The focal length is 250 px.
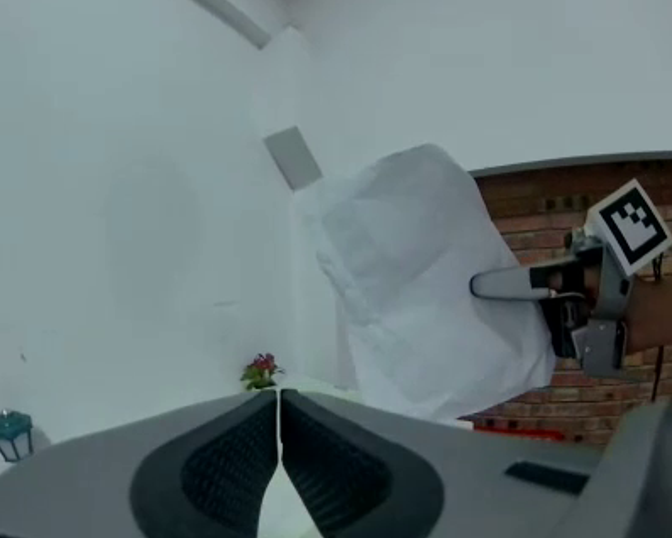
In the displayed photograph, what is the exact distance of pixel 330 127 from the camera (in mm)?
954

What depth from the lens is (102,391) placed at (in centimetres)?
33.6

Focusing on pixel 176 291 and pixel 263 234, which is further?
pixel 263 234

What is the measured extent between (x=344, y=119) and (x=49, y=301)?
107.4cm

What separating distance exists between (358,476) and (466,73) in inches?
43.39

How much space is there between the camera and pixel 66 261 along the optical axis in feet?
0.995

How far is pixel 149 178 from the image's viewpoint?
469mm

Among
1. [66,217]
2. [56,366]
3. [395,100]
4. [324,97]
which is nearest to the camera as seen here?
[56,366]

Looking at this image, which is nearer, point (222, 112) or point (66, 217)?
point (66, 217)

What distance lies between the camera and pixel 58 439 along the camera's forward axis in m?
0.237

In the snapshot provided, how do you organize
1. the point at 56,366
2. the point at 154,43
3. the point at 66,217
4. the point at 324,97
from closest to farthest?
the point at 56,366 < the point at 66,217 < the point at 154,43 < the point at 324,97

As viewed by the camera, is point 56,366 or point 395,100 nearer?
point 56,366

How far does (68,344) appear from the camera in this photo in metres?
0.292

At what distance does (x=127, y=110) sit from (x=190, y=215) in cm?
30.8

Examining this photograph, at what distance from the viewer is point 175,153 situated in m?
0.533

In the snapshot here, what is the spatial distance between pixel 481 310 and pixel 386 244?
12.3 centimetres

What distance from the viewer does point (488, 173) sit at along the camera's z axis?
0.781m

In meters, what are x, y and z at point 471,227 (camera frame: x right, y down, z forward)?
(0.154, -0.046, 0.284)

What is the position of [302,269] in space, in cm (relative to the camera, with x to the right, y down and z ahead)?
(-12.7, 0.3, 97.2)

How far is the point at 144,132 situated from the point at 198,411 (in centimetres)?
66.9

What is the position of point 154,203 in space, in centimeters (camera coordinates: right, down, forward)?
(-40.9, -15.5, 48.0)

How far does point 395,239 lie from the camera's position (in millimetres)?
287

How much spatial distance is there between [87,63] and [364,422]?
0.788 metres
